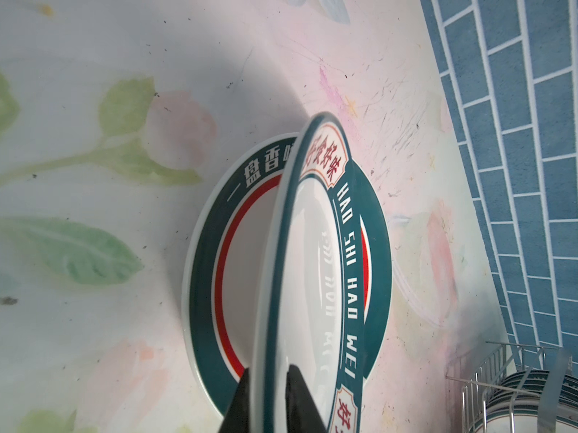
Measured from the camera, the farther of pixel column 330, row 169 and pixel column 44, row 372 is pixel column 330, row 169.
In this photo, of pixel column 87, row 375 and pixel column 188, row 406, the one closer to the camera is pixel column 87, row 375.
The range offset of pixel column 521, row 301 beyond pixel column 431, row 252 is 26.3 cm.
